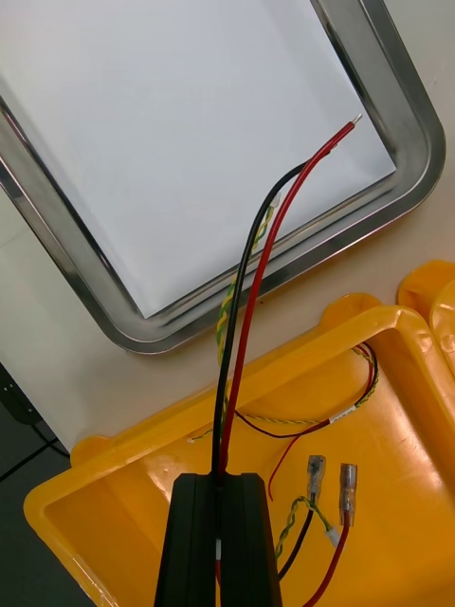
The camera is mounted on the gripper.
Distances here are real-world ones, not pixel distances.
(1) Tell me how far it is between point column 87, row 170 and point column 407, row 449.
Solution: Approx. 336 millimeters.
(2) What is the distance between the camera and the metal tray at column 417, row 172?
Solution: Approx. 236 millimeters.
